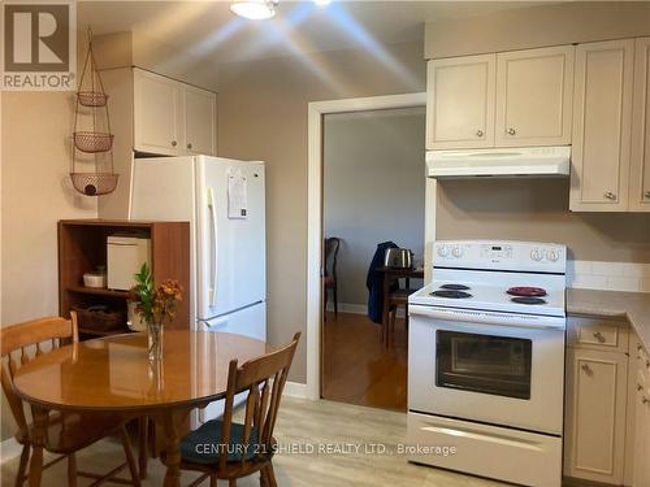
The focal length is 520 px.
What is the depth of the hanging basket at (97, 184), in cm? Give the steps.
Edge pixels: (71, 181), (118, 181)
Real size: about 28.0 cm
Size in the image = 118 - 71 = 47 px
Depth = focal length * real size / size in the image = 520 * 28.0 / 47 = 309.8 cm
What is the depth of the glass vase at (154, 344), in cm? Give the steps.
Edge pixels: (155, 323), (155, 361)
Real size: about 15.1 cm
Size in the image = 361 - 323 = 38 px
Depth = focal length * real size / size in the image = 520 * 15.1 / 38 = 206.6 cm
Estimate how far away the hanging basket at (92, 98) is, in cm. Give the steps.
Edge pixels: (76, 98), (108, 98)
Real size: about 18.9 cm
Size in the image = 108 - 76 = 32 px
Depth = focal length * real size / size in the image = 520 * 18.9 / 32 = 307.1 cm
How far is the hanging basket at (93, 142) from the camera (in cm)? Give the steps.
Edge pixels: (73, 141), (113, 143)
Real size: about 23.7 cm
Size in the image = sqrt((113 - 73)^2 + (143 - 141)^2) = 40 px
Depth = focal length * real size / size in the image = 520 * 23.7 / 40 = 308.1 cm
